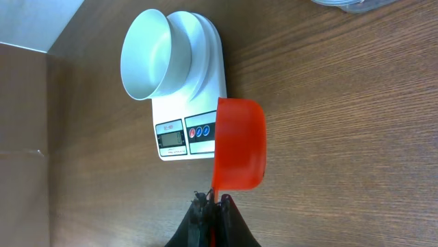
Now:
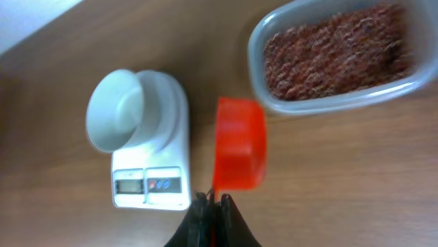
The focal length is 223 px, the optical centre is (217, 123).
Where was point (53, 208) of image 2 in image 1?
[111, 170]
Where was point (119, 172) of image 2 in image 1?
[159, 126]
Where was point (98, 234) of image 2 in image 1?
[150, 189]
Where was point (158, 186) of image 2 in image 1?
[198, 135]
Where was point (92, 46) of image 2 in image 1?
[122, 9]
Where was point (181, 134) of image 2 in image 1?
[215, 76]
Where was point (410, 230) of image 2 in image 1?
out of view
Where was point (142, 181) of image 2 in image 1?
[182, 132]
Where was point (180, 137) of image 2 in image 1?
[215, 79]
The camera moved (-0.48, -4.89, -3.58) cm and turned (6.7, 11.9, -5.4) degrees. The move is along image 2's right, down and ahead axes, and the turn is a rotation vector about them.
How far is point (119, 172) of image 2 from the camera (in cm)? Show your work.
Same point in image 1: (159, 126)
Lens distortion: small
With the camera's turn undone = (159, 126) rotated by (-6.7, -11.9, 5.4) degrees = (104, 145)
Parallax in y = 145 - 172 = -27 px
Pixels from centre = 145 - 123 = 22 px
Depth = (focal length * move down - pixels from centre * move ahead) / parallax = (223 * (-4.89) - 22 * (-3.58)) / (-27) = (-1090.47 - (-78.76)) / (-27) = -1011.71 / (-27) = 37.5 cm
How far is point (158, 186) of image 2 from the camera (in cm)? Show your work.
Same point in image 1: (198, 135)
Lens distortion: small
With the camera's turn undone = (198, 135) rotated by (-6.7, -11.9, 5.4) degrees = (147, 158)
Parallax in y = 158 - 186 = -28 px
Pixels from centre = 158 - 123 = 35 px
Depth = (focal length * move down - pixels from centre * move ahead) / parallax = (223 * (-4.89) - 35 * (-3.58)) / (-28) = (-1090.47 - (-125.3)) / (-28) = -965.17 / (-28) = 34.5 cm
